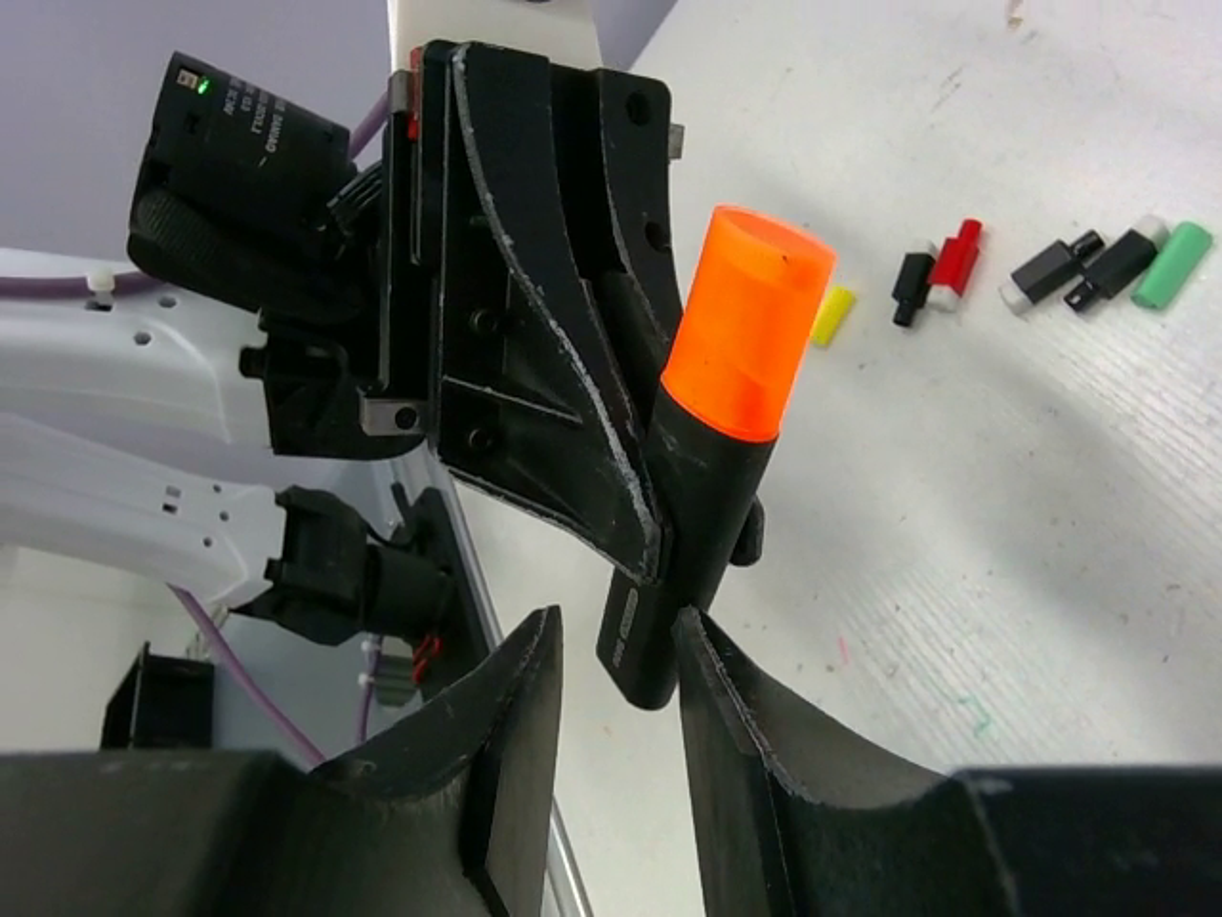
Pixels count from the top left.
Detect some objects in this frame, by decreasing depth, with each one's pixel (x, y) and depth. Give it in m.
yellow marker: [839, 300]; 0.380 m
red marker: [955, 262]; 0.332 m
black marker: [1058, 264]; 0.298 m
black marker: [1123, 260]; 0.281 m
green marker: [1188, 243]; 0.270 m

